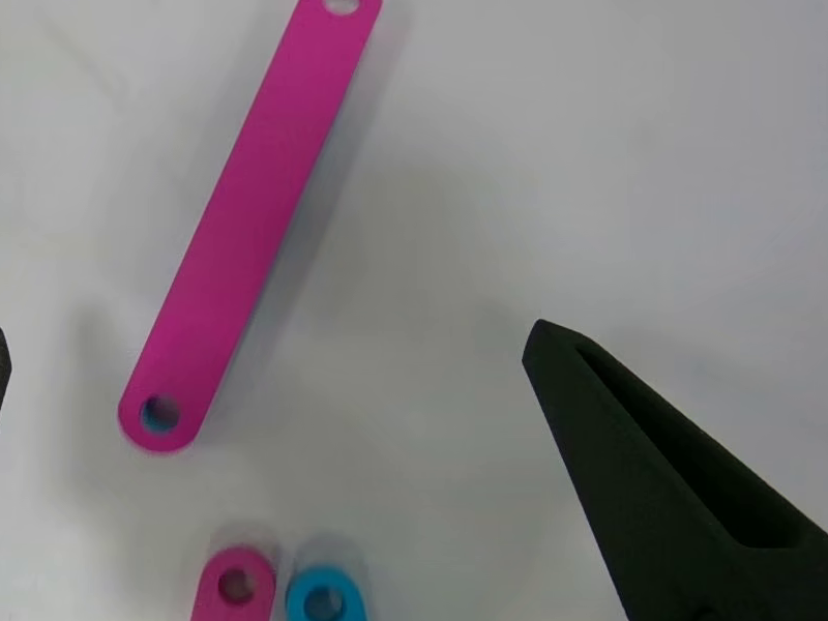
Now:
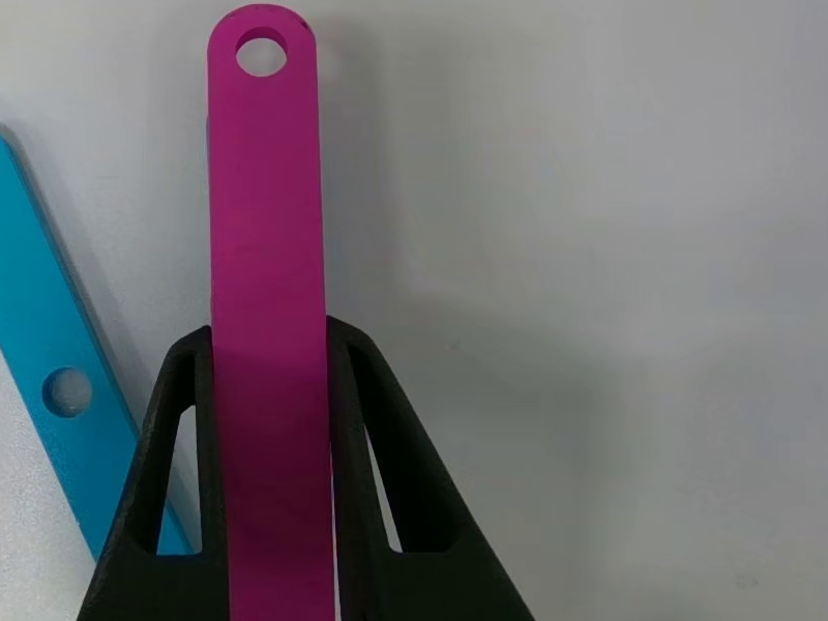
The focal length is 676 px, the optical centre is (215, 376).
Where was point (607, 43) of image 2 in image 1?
out of view
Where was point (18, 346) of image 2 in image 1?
out of view
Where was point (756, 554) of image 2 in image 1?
out of view
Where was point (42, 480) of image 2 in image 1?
out of view
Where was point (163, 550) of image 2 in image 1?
out of view
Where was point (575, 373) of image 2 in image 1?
out of view
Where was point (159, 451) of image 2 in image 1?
on the gripper
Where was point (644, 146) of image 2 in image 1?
out of view
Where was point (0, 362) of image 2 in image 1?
out of view
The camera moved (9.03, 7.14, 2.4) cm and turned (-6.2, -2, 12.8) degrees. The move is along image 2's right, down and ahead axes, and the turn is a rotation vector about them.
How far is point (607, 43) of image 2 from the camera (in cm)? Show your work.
In image 1: out of view, so can't triangulate
Depth ≈ 13.2 cm
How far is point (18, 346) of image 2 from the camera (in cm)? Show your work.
In image 1: out of view, so can't triangulate
Depth ≈ 13.5 cm
